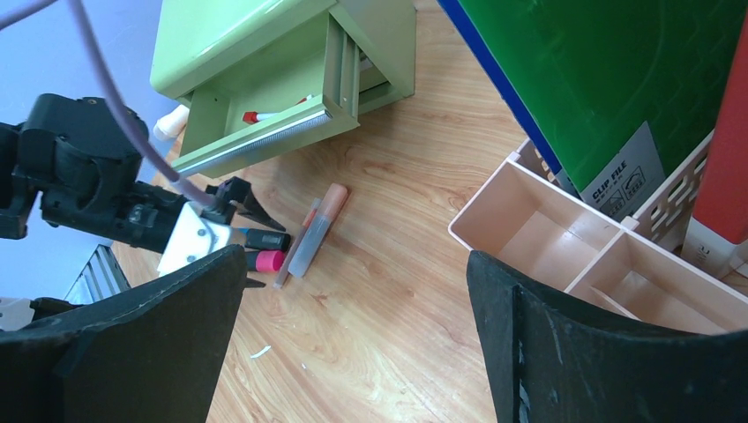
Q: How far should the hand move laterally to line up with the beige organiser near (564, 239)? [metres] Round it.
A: Should be 0.16 m to the right.
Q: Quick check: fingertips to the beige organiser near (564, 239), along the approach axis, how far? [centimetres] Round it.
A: Around 9 cm to go.
